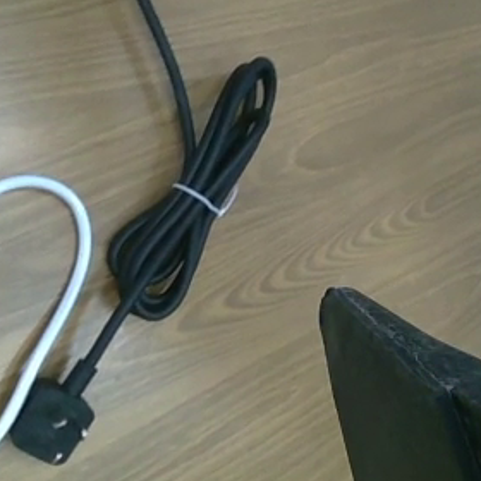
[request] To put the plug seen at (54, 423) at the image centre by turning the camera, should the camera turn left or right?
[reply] Left
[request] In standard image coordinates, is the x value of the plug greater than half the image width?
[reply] No
